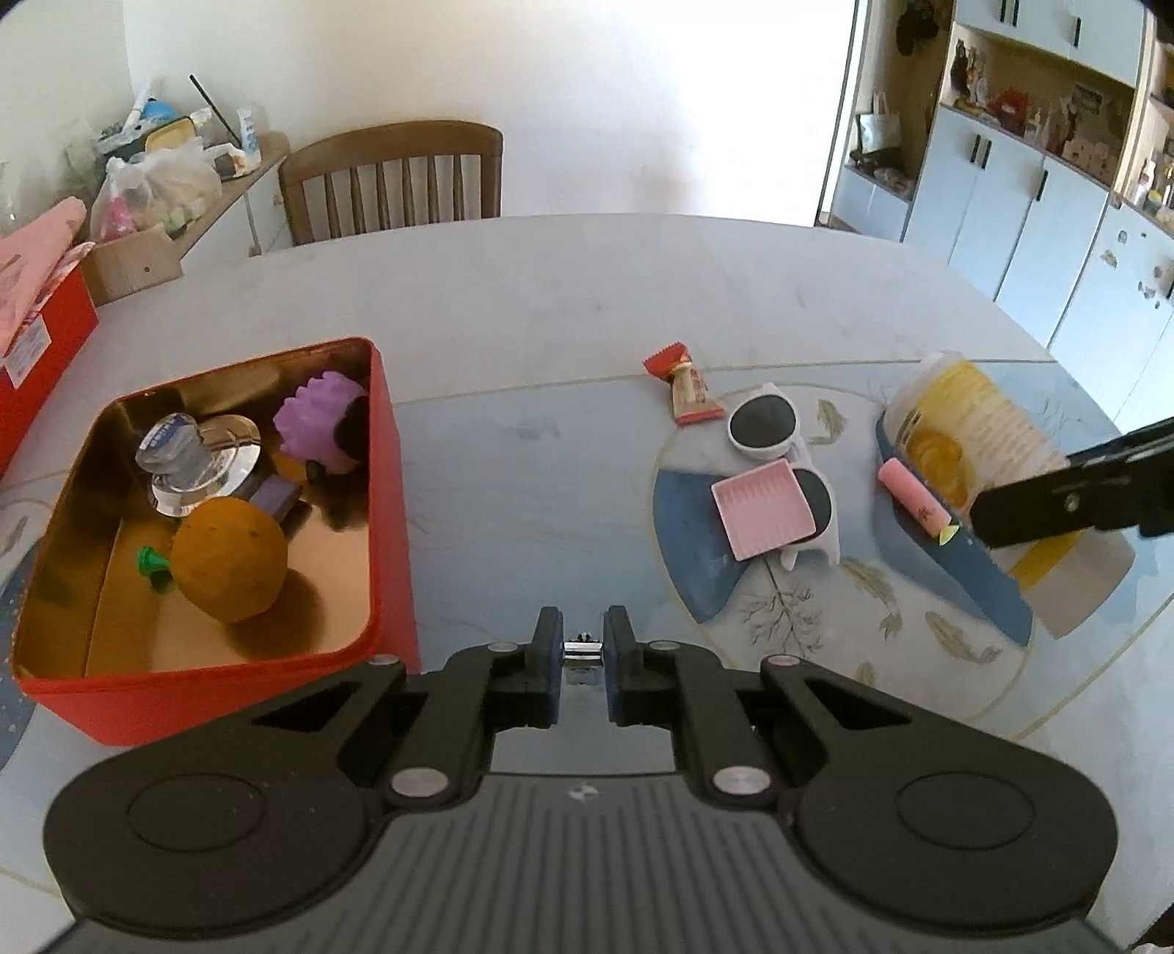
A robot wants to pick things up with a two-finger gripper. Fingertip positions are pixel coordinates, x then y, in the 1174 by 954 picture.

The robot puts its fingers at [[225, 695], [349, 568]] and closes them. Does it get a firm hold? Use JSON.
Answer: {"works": false, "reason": "misses"}

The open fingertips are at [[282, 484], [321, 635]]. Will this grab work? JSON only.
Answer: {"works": false, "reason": "slips"}

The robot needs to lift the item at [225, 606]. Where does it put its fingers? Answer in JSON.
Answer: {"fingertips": [[180, 625], [302, 520]]}

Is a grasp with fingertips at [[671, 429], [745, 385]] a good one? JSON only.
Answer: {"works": false, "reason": "slips"}

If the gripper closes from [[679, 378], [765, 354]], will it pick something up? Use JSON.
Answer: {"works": false, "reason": "finger_hits_object"}

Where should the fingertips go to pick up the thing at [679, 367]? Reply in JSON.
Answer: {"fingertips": [[641, 401], [700, 358]]}

